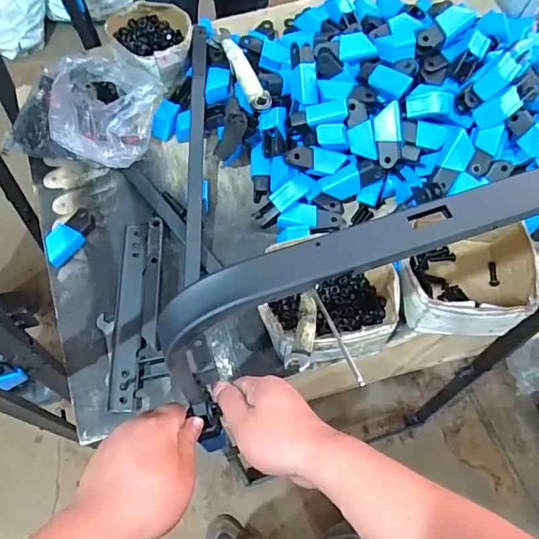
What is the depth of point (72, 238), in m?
0.633
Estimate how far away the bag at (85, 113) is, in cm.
70.5
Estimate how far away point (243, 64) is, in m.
0.691
